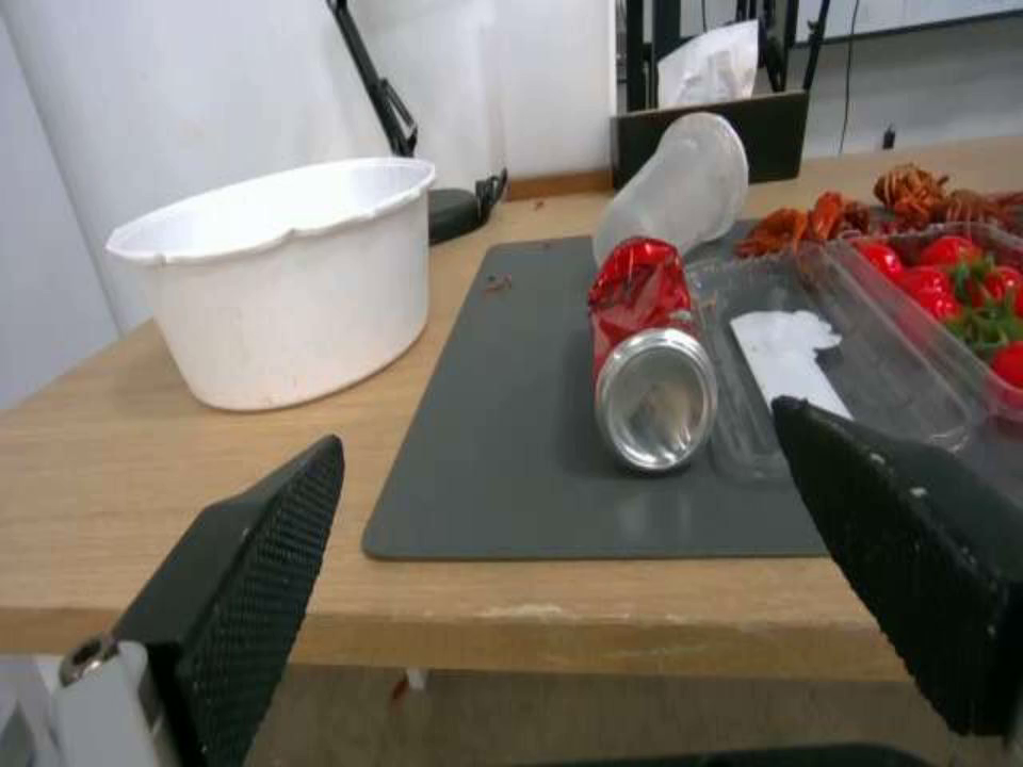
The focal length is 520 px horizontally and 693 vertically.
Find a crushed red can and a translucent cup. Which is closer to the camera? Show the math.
Crushed red can: at (652, 352), depth ≈ 22.9 cm
Translucent cup: at (672, 183), depth ≈ 43.7 cm
Depths: 22.9 < 43.7
Closer: crushed red can
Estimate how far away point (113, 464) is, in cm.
33.3
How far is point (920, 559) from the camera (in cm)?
7.5
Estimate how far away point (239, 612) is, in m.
0.08
